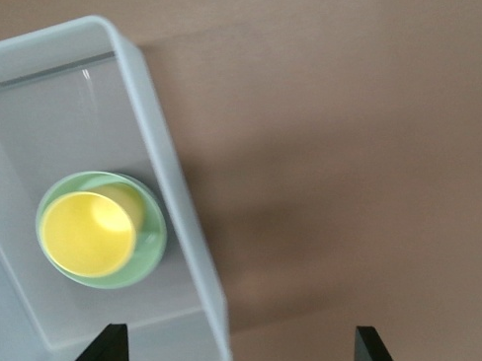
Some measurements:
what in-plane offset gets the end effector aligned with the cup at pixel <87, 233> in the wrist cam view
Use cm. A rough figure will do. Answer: 15cm to the left, then 1cm up.
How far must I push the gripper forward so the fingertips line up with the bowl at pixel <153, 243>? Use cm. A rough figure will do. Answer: About 21cm.
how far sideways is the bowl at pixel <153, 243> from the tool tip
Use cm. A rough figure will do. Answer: 10cm to the left.
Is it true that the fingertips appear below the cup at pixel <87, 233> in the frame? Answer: Yes.
